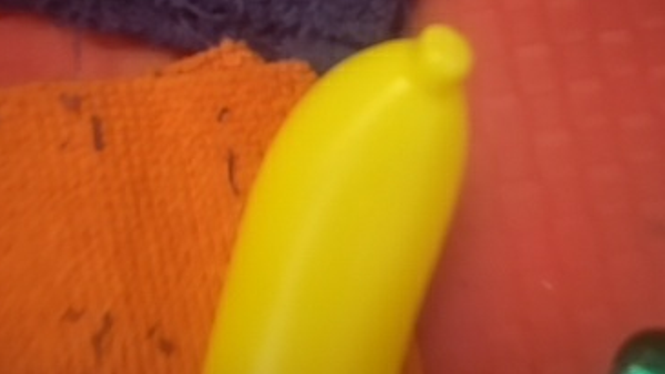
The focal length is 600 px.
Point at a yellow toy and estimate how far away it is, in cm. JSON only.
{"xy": [354, 194], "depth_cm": 7.2}
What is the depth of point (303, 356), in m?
0.073
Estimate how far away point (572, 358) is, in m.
0.106
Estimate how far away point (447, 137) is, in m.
0.073
